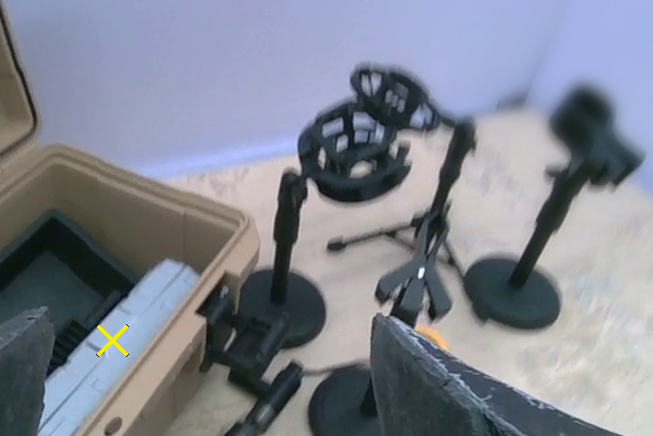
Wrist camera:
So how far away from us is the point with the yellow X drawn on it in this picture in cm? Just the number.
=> 44.3
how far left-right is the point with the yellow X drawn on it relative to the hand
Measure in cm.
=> left: 9.0
